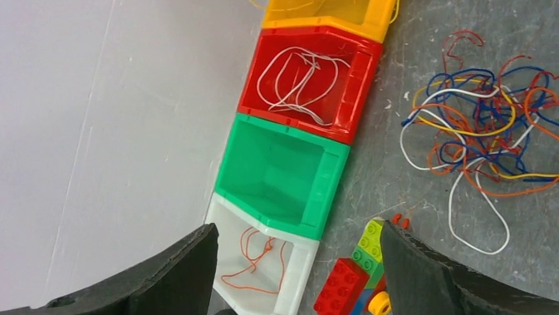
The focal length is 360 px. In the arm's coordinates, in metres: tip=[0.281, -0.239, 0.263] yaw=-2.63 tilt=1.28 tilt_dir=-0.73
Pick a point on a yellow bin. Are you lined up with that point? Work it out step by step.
Yellow bin: pixel (348, 7)
Spot straight below the gripper: (507, 257)
Gap right in the picture ≈ -0.148 m
Gap up in the picture ≈ 0.348 m
Picture right, in the arm's axes = (cos(yaw), sin(yaw)) = (cos(-2.63), sin(-2.63)) = (-0.872, -0.490)
Picture up, in the arm's axes = (-sin(yaw), cos(yaw)) = (0.490, -0.872)
Move = gap right × picture right + gap up × picture up = -0.148 × (-0.872, -0.490) + 0.348 × (0.490, -0.872) = (0.300, -0.231) m
Target = tip + move = (0.281, -0.239) + (0.300, -0.231) = (0.581, -0.470) m
Length of the move = √(0.300² + (-0.231)²) = 0.379 m
Lined up (within 0.02 m)? 0.379 ≥ 0.02, so no
